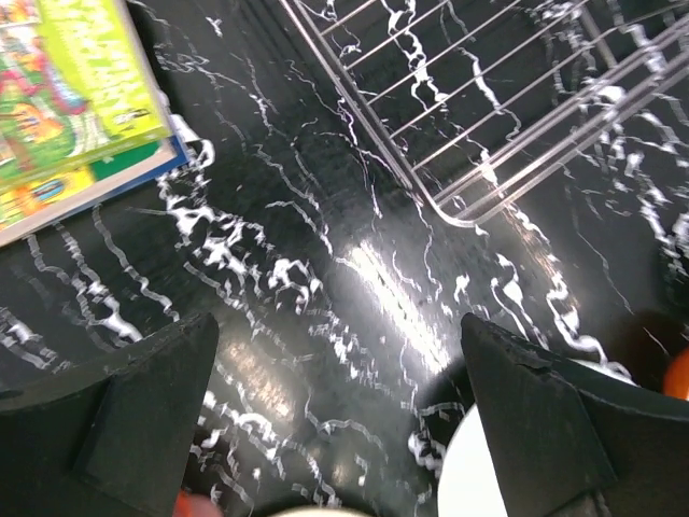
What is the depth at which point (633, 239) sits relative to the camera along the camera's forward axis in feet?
1.230

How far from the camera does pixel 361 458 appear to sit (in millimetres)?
363

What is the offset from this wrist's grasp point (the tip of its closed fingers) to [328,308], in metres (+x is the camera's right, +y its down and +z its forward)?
(-0.012, 0.019, 0.200)

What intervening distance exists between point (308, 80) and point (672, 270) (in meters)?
0.367

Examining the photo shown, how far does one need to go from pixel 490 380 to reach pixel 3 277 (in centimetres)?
36.4

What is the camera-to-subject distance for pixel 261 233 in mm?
338

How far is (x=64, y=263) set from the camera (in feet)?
1.058

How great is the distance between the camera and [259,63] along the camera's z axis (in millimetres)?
326

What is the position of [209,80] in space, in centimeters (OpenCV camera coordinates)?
(-10.6, -14.1, 32.3)

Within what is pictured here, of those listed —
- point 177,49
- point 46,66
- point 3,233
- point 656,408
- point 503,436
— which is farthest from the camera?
point 177,49

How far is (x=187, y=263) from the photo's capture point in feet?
1.093

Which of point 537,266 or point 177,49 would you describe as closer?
point 177,49

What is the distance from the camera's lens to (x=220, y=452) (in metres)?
0.349

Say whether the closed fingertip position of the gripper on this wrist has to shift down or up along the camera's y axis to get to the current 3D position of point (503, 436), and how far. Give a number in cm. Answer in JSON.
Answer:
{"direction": "down", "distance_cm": 2.7}

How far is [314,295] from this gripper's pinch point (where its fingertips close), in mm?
199

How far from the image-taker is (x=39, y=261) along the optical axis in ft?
1.050

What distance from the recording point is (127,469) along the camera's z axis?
86 mm

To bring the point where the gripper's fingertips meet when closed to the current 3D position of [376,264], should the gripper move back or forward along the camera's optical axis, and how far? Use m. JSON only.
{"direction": "forward", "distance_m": 0.201}

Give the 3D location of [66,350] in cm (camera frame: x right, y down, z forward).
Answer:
(-22.1, 7.0, 32.8)

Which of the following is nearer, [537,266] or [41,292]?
[41,292]

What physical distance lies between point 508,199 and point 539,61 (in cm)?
11.9

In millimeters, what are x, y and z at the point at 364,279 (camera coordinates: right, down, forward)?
(15, 14, 350)

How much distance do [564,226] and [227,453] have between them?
1.146 feet

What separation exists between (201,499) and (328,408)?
0.131 meters

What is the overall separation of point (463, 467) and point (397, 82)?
0.323 metres

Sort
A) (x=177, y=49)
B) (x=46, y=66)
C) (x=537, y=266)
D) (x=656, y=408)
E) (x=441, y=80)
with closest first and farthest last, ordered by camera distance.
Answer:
(x=656, y=408) → (x=46, y=66) → (x=177, y=49) → (x=441, y=80) → (x=537, y=266)

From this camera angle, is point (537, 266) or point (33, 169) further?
point (537, 266)
